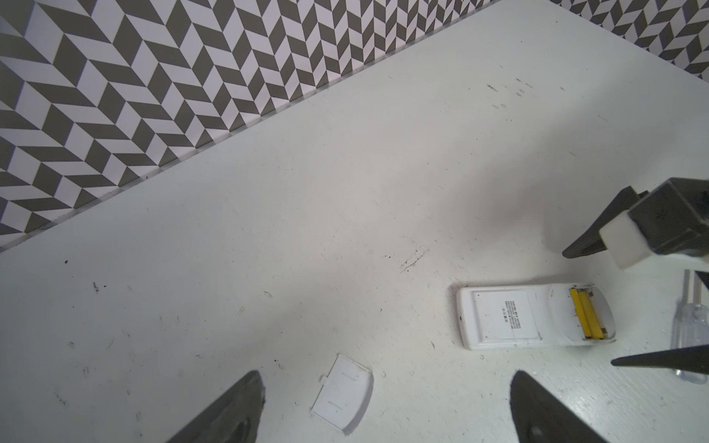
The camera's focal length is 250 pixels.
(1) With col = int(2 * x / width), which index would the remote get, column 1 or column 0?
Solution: column 1
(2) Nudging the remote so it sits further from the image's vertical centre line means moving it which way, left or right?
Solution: right
